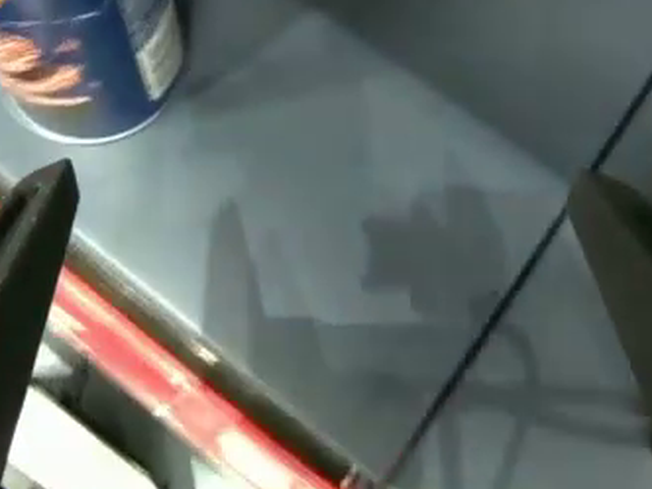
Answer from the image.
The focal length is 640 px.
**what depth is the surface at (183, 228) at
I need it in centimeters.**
22.6

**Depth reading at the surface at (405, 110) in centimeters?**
24.7

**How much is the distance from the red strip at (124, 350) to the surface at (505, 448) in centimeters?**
13.2

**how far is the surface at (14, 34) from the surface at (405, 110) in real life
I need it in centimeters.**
14.3

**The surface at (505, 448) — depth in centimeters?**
22.0

